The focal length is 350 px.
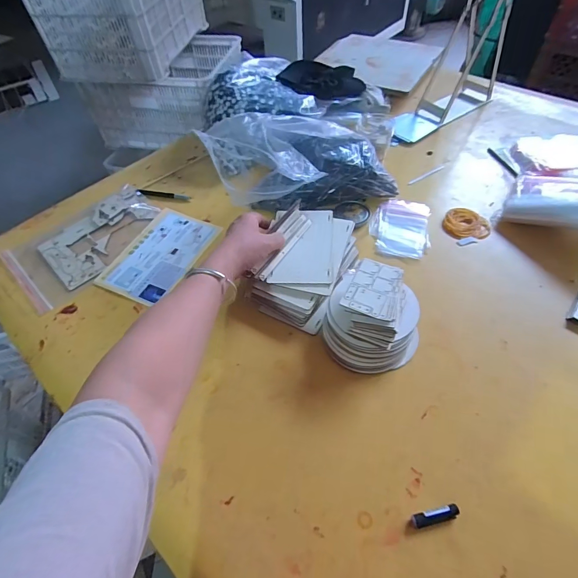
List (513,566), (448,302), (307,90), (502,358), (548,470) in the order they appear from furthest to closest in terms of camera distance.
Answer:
1. (307,90)
2. (448,302)
3. (502,358)
4. (548,470)
5. (513,566)

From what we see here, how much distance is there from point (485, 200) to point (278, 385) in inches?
21.50

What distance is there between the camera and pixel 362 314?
17.60 inches

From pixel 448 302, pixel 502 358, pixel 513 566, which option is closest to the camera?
pixel 513 566

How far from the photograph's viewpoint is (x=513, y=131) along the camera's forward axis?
848 millimetres

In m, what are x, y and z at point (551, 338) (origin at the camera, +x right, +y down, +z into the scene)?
(0.371, 0.072, 0.494)

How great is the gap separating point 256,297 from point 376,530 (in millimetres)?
346

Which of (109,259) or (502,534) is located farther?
(109,259)

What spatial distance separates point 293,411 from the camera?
45.3 cm

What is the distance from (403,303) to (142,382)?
34.5cm

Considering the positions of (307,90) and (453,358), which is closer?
(453,358)

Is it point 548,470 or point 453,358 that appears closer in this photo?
point 548,470

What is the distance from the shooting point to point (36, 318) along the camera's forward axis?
22.51 inches

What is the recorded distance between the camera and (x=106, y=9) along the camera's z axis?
1.31 metres

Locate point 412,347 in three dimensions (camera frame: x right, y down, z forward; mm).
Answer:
(172, 83, 488)

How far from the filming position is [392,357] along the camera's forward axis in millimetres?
468

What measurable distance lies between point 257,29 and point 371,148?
6.870 feet

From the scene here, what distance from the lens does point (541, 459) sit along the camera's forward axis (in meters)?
0.40

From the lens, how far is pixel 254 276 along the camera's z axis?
539mm

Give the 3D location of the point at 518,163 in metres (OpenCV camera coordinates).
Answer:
(0.473, -0.257, 0.738)

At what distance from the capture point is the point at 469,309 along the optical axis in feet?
1.75

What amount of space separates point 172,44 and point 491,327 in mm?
1538

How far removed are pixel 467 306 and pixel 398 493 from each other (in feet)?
0.96
